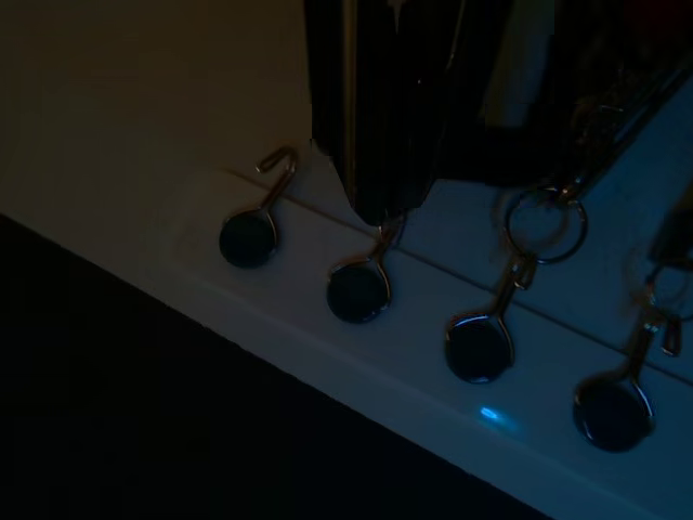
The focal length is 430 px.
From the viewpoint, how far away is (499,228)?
136 mm

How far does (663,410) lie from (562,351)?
0.104ft

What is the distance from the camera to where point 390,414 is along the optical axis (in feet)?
0.471

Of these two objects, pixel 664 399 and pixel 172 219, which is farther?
pixel 172 219

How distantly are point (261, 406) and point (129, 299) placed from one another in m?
0.069

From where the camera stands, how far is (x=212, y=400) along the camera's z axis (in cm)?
15.8

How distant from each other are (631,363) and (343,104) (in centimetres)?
11.6

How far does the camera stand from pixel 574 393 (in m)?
0.130

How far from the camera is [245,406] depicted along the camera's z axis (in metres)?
0.155

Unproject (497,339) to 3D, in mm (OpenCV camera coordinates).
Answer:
(47, 23, 134)

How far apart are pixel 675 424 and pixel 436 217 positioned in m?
0.092

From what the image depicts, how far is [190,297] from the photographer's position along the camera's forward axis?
0.534 feet

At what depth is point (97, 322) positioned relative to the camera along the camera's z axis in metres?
0.171

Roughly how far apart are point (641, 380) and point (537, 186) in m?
0.065

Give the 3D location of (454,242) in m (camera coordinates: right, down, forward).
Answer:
(0.035, -0.008, 0.140)

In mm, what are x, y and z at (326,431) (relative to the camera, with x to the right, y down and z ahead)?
(-7, 57, 148)

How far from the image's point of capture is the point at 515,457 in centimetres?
13.3

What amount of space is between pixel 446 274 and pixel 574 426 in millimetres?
60

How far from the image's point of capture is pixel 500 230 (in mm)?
136
